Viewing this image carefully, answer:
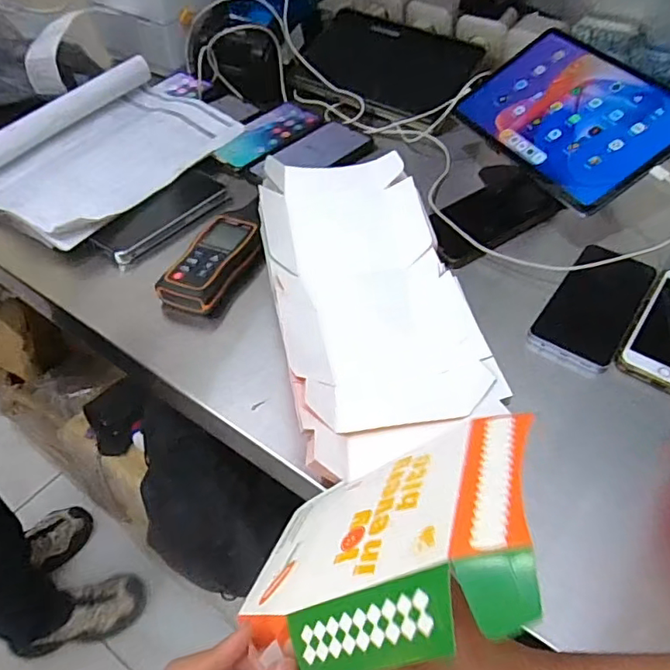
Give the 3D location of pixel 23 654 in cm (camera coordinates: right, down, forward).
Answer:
(-58.9, 60.7, 99.0)

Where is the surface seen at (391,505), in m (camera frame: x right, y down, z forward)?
(0.032, 0.095, 0.292)

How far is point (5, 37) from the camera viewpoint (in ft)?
2.398

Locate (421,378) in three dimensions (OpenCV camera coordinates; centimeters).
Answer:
(7.5, 3.8, 46.1)

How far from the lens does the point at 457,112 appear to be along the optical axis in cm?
69.4

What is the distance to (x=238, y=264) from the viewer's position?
0.549 meters

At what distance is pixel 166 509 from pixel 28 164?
425 mm

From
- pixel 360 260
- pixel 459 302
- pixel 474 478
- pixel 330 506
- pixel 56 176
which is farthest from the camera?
pixel 56 176

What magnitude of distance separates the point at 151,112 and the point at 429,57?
40.7 centimetres

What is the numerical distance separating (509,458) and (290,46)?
0.738 metres

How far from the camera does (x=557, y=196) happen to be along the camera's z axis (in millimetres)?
591

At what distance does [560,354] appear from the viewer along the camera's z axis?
49.8cm

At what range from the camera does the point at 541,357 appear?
1.664 feet

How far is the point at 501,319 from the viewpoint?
532 mm

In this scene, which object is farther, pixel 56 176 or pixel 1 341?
pixel 1 341

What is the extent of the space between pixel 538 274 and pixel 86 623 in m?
1.043

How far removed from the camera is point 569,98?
634mm

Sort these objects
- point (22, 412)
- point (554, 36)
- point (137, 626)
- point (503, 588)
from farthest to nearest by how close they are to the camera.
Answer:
point (137, 626) → point (22, 412) → point (554, 36) → point (503, 588)

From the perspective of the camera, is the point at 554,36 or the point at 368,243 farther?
the point at 554,36

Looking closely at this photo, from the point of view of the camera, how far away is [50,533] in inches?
45.06

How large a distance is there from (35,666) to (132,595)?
200 millimetres

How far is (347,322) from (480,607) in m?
0.338

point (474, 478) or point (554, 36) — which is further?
point (554, 36)
